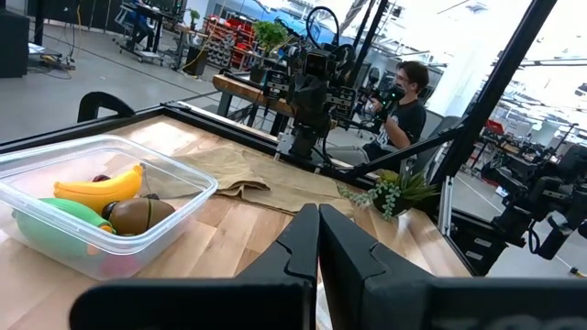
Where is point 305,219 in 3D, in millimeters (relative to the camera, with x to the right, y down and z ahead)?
(3, 16, 90)

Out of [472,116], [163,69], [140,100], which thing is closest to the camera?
[472,116]

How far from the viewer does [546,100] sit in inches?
161.70

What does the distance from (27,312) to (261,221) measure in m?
0.280

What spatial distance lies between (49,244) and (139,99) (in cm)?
365.7

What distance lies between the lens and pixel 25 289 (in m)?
0.240

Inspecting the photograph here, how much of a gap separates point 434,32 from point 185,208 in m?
5.049

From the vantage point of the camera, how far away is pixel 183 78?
5.030 m

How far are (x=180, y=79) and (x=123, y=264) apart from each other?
5.307 meters

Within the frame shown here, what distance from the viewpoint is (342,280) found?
7.3cm

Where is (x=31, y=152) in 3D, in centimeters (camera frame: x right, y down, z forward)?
(-26.6, -1.5, 29.7)

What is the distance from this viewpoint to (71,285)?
0.256m

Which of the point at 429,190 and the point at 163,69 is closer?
the point at 429,190

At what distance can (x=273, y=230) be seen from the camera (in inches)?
17.68

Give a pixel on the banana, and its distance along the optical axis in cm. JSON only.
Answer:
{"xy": [101, 187], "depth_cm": 32.9}

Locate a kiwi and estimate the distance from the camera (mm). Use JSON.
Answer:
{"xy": [138, 215], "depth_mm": 299}

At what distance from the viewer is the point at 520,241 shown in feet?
2.598

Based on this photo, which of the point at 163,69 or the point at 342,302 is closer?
the point at 342,302

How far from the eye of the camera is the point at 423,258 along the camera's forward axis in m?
0.532
